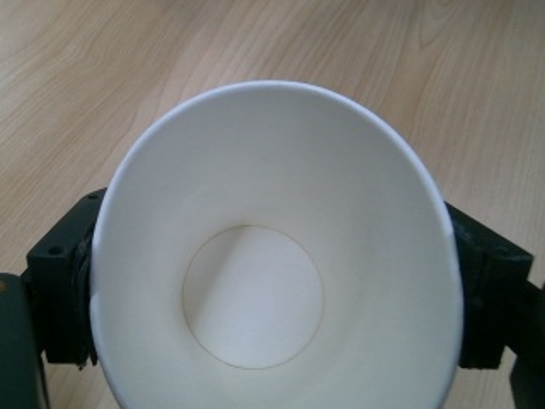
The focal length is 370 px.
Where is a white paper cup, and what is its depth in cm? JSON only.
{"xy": [276, 300], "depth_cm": 12.2}
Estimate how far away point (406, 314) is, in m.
0.077
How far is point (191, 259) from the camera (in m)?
0.127
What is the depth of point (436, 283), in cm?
7.2
